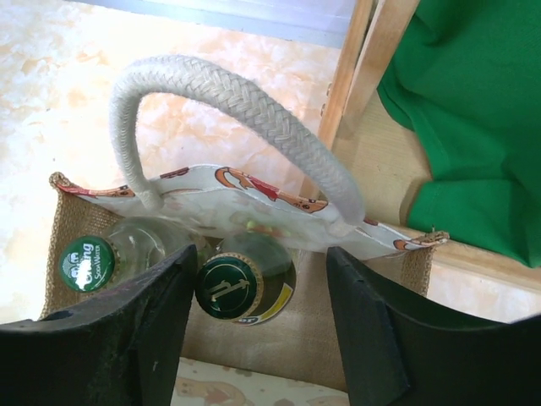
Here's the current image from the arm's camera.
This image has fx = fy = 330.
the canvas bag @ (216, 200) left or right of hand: Left
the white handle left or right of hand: Left
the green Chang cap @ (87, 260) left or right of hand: Left
